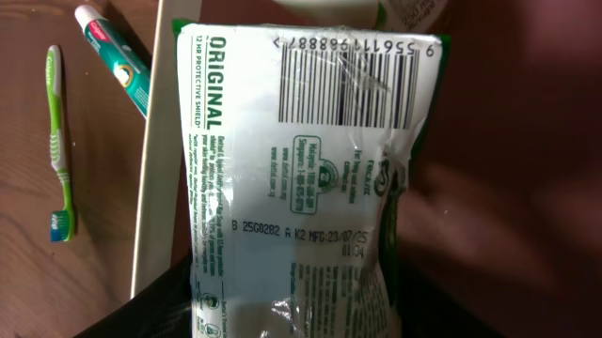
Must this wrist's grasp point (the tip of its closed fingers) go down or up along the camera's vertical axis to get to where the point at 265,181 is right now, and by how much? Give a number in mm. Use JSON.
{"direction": "up", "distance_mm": 32}

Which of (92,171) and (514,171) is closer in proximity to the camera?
(514,171)

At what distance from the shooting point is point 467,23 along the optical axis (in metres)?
0.128

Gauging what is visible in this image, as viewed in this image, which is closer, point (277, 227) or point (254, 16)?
point (277, 227)

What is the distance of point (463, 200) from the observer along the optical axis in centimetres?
13.2

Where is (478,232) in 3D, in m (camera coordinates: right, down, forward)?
(0.077, 0.028, 0.130)

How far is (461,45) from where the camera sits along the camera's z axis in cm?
12.9

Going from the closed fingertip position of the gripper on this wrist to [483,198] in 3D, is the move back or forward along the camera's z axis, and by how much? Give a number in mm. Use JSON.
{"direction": "forward", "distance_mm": 34}

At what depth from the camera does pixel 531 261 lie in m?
0.122

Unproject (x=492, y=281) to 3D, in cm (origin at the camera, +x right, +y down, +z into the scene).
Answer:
(8.2, 4.8, 12.8)

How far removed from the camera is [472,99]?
129 millimetres

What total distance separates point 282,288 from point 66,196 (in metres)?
0.312

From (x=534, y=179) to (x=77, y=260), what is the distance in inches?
14.47

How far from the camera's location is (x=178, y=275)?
0.246 ft

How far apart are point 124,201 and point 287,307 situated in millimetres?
234

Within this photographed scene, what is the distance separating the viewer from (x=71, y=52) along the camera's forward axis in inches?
10.95

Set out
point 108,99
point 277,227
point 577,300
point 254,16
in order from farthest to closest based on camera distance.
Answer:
point 108,99
point 254,16
point 577,300
point 277,227

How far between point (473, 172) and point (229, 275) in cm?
11.2

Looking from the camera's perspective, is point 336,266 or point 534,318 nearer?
point 336,266

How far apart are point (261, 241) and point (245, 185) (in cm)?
1.3

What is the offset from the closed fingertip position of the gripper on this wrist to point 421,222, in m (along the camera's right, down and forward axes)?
(0.057, -0.010, 0.046)

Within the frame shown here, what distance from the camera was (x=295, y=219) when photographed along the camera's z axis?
0.201 ft

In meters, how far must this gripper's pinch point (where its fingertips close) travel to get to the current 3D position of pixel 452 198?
0.082

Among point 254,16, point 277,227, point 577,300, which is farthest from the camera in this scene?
point 254,16

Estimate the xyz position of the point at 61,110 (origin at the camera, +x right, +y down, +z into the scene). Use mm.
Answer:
(-224, -54, 285)

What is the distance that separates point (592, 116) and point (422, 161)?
0.060 metres

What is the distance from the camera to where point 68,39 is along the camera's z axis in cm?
27.9
